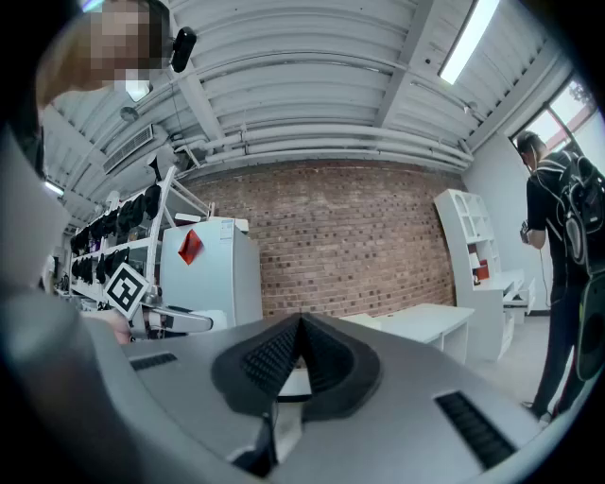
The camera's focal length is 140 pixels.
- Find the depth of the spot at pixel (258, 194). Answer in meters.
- 1.432 meters
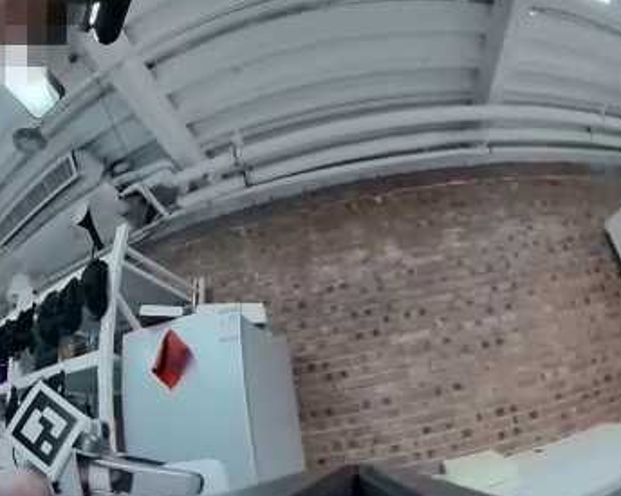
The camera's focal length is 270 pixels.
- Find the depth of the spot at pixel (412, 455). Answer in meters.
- 0.926 meters
